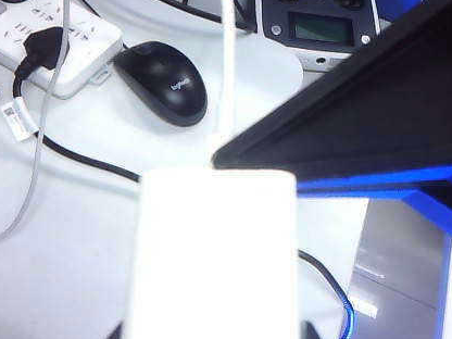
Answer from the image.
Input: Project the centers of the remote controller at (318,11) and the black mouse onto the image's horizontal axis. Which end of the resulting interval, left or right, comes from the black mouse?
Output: Left
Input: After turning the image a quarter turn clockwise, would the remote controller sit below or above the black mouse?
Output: Below
